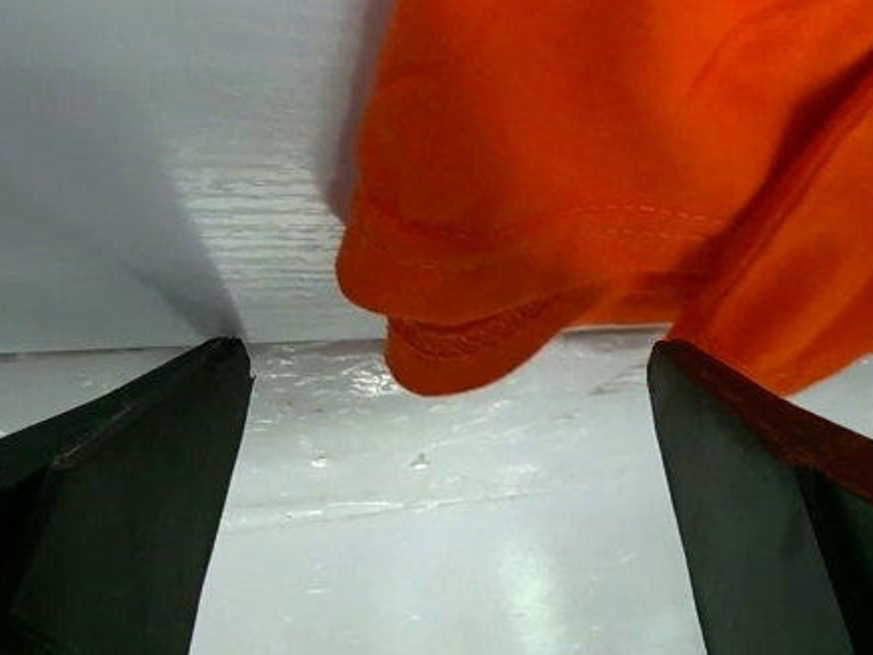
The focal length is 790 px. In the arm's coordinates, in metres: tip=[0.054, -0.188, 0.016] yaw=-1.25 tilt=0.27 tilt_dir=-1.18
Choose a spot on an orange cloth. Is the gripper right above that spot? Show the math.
Orange cloth: pixel (747, 51)
Where the gripper would land: (445, 353)
Gap right in the picture ~ 0.052 m
Gap up in the picture ~ 0.053 m
Picture right, in the arm's axes = (cos(yaw), sin(yaw)) = (cos(-1.25), sin(-1.25)) = (0.315, -0.949)
Picture up, in the arm's axes = (-sin(yaw), cos(yaw)) = (0.949, 0.315)
Move = gap right * picture right + gap up * picture up = 0.052 * (0.315, -0.949) + 0.053 * (0.949, 0.315) = (0.067, -0.033) m
Goal = tip + move = (0.054, -0.188) + (0.067, -0.033) = (0.121, -0.221) m
Length of the move = sqrt(0.067**2 + (-0.033)**2) = 0.075 m
Lined up (within 0.02 m)? 0.075 >= 0.02, so no
